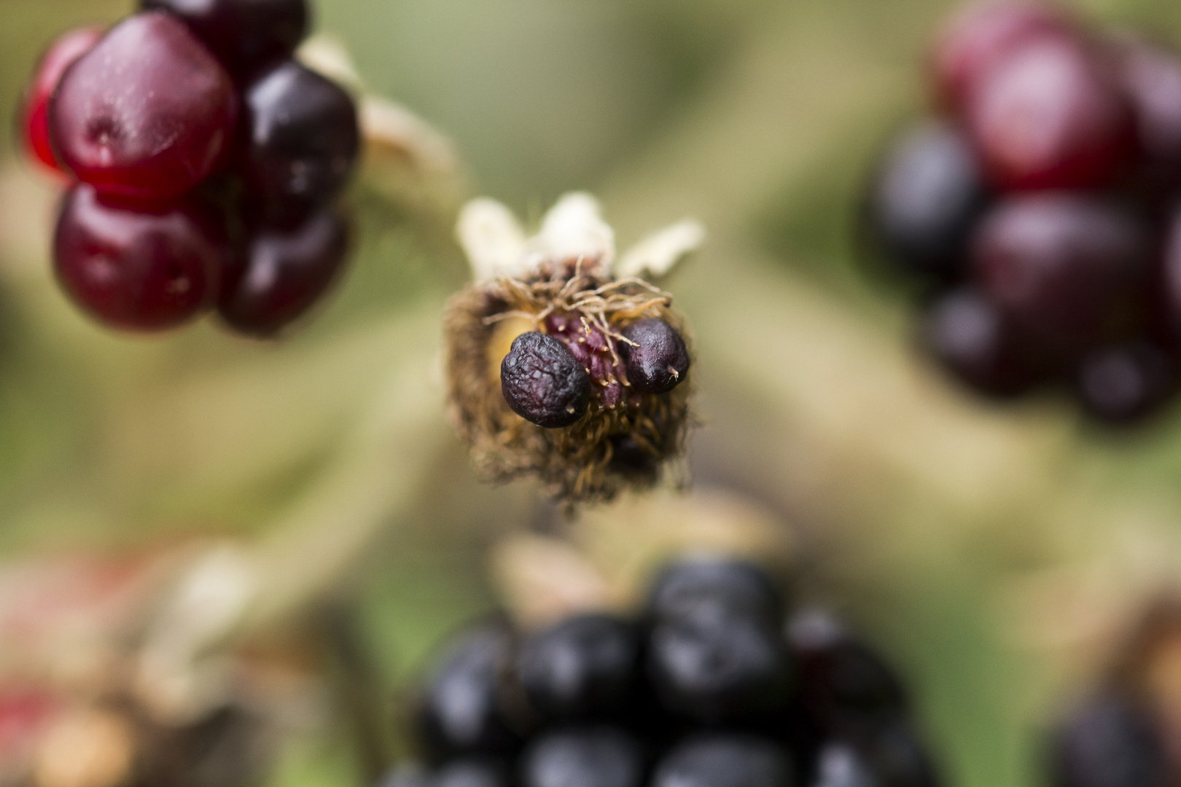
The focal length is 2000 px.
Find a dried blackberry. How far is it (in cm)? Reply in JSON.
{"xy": [592, 334], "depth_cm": 7.3}
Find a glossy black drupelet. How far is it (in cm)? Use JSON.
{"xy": [297, 141], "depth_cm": 7.9}
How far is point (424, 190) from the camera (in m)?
0.095
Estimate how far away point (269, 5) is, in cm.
7.9
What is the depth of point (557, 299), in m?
0.075
